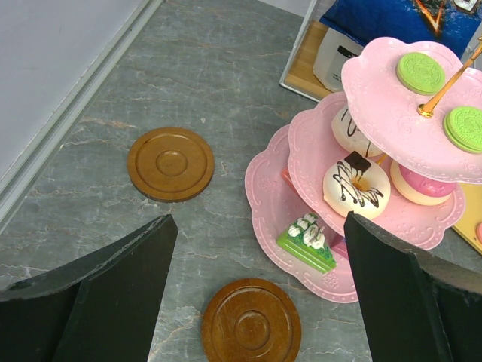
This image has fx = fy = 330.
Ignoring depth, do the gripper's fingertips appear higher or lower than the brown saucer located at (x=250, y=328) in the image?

higher

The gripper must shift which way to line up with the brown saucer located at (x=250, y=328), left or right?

left

